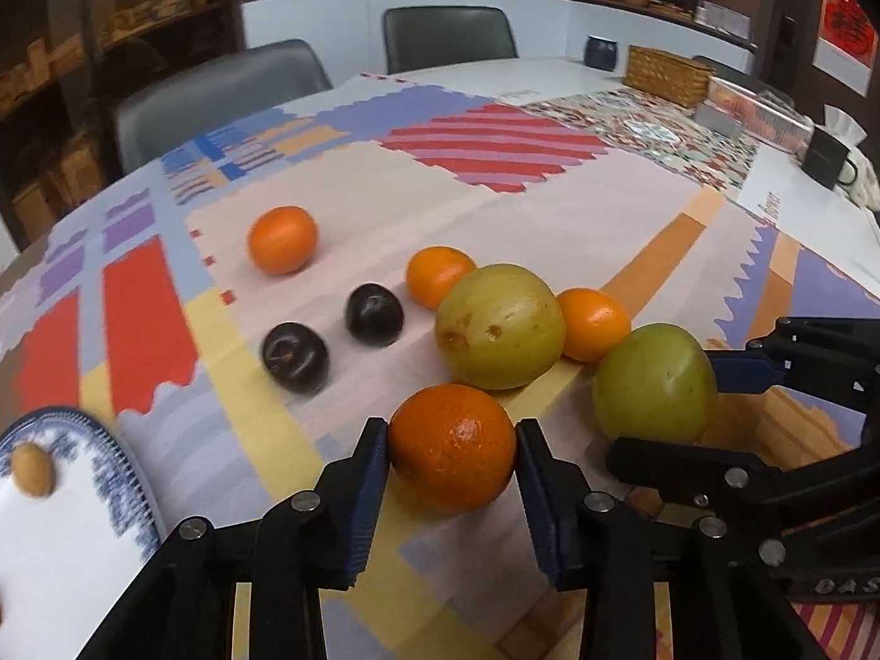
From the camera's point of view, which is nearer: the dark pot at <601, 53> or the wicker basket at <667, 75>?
the wicker basket
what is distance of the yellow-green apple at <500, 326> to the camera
127 mm
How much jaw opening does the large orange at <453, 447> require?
37 mm
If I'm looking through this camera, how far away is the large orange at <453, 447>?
102 mm
